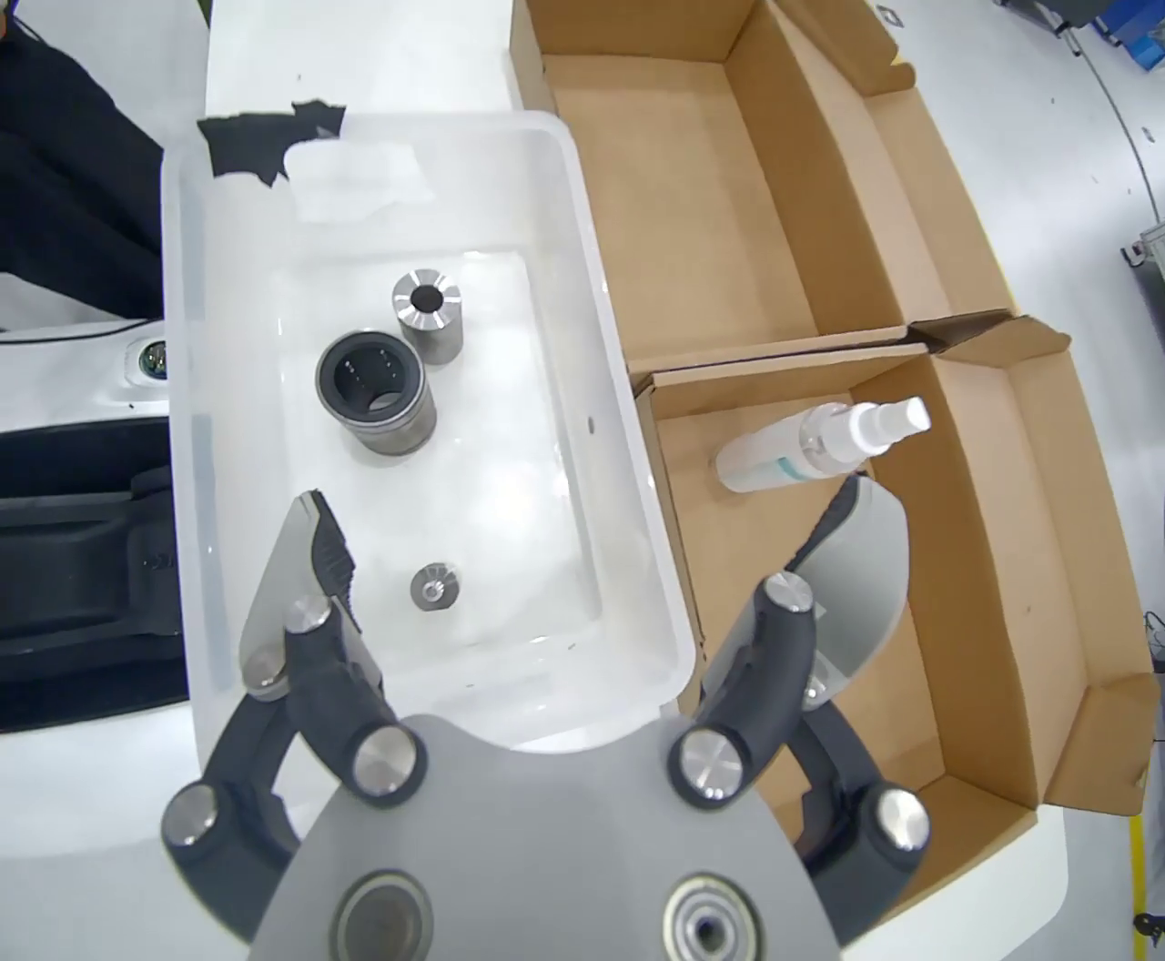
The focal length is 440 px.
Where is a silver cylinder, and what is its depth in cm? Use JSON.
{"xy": [428, 313], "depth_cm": 24.5}
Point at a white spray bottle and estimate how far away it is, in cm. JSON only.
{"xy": [821, 445], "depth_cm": 21.5}
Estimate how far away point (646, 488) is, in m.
0.200
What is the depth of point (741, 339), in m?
0.333
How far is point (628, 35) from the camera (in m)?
0.344
